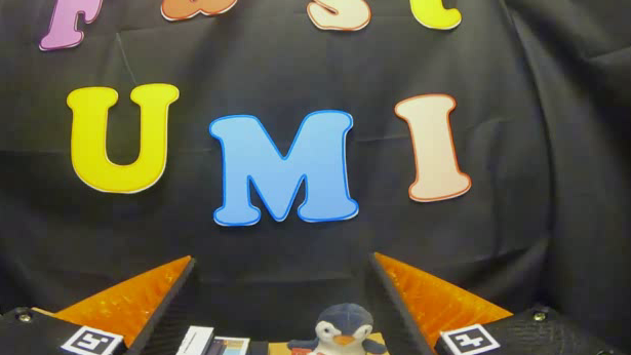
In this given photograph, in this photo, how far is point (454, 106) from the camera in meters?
0.85

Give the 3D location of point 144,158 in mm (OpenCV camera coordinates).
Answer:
(-440, -44, 789)

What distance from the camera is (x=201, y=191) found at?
31.81 inches

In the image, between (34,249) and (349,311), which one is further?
(34,249)

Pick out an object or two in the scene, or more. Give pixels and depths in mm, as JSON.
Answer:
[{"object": "small blue-and-white penguin", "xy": [344, 336], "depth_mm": 508}]

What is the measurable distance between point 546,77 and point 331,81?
0.65m

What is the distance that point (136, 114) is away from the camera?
0.79 meters

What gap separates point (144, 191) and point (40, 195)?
359mm

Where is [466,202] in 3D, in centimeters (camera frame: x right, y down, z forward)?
(39.6, 8.7, 82.7)

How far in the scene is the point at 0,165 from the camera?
72.2 cm

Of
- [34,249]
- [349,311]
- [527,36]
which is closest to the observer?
[349,311]

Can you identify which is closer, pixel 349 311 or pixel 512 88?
pixel 349 311

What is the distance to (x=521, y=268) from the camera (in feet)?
2.56

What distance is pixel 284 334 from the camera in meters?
0.81

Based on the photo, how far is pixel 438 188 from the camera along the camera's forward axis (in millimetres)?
829

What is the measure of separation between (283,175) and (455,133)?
1.536 feet

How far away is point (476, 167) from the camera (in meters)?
0.83

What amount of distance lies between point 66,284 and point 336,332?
77.4cm
